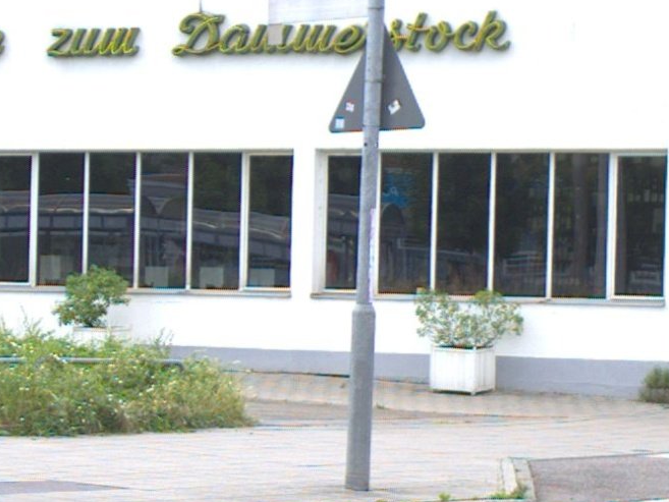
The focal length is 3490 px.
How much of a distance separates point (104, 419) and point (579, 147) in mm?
10106

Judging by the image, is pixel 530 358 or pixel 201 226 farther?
pixel 201 226

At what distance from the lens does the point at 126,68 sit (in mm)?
38625

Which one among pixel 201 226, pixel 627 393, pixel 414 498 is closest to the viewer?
pixel 414 498

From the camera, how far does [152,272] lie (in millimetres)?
38145

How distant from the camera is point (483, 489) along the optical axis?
945 inches

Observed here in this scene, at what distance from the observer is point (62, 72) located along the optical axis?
128 ft

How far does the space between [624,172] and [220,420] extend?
47.8 feet

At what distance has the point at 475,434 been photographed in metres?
30.5

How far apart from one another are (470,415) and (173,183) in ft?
22.0

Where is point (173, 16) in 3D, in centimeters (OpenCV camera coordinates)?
(-176, -256, 3837)

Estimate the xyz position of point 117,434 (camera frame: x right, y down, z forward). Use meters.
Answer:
(-1.69, 1.42, 27.19)

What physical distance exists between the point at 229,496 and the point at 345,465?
316 cm

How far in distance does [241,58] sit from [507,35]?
3171 millimetres

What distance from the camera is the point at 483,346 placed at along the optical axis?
35.7m

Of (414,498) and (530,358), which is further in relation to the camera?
(530,358)

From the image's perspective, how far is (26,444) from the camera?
2570cm

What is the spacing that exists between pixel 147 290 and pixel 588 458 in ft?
33.8

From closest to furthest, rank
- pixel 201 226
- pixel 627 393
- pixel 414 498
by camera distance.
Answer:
pixel 414 498, pixel 627 393, pixel 201 226

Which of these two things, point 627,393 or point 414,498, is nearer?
point 414,498

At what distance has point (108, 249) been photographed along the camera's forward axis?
3863 cm

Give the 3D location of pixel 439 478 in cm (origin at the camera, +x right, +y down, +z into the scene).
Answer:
(74, 159, 2470)

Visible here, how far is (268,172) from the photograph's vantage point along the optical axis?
45.1 meters
